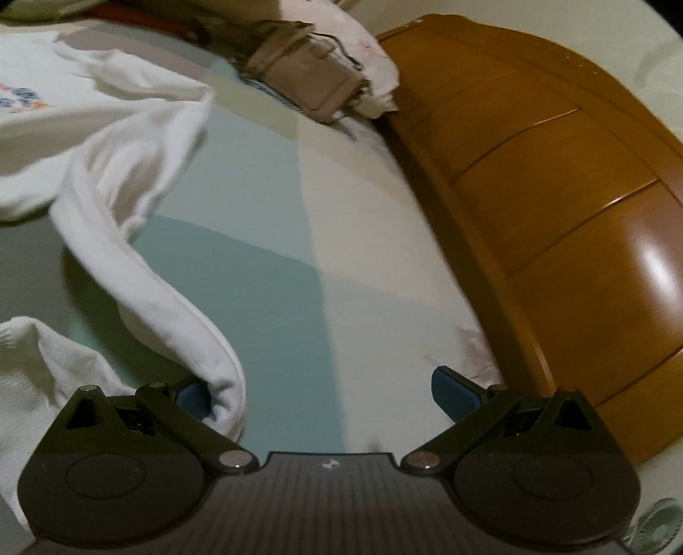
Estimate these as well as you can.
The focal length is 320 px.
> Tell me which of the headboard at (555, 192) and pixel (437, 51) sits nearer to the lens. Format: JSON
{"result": "headboard at (555, 192)"}
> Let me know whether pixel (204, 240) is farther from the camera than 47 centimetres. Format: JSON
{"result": false}
